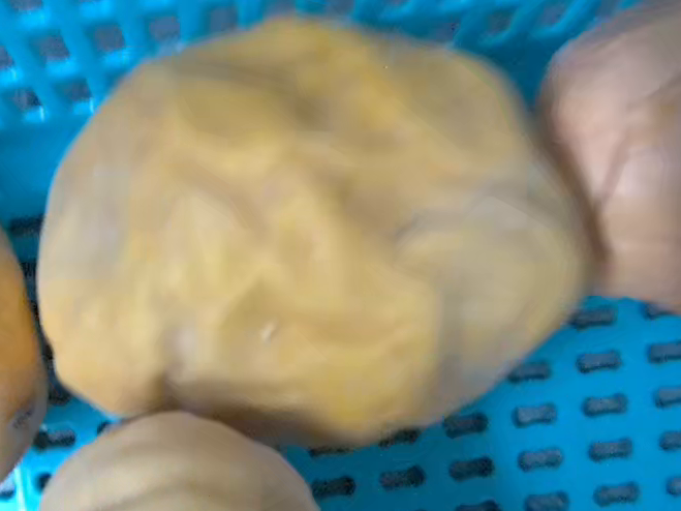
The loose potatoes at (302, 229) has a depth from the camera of 0.09 m.
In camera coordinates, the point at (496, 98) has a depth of 0.11 m.
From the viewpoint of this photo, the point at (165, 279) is 0.10 m away.
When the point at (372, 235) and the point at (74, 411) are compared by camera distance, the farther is the point at (74, 411).
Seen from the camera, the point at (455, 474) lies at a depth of 0.15 m.
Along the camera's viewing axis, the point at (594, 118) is 0.12 m out.
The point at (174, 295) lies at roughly 0.10 m from the camera.
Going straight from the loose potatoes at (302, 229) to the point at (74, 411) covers 0.08 m.
